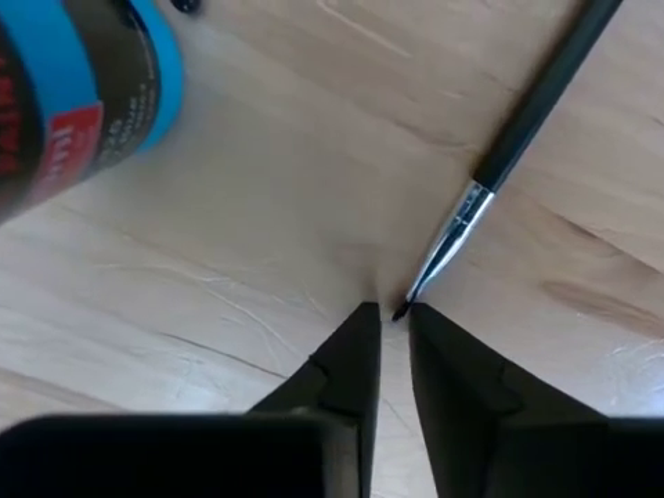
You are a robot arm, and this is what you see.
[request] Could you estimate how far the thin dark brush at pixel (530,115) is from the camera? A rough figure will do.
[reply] approximately 3 inches
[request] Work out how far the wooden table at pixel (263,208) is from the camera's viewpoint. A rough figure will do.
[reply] approximately 3 inches
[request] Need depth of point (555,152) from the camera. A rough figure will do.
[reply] approximately 3 inches
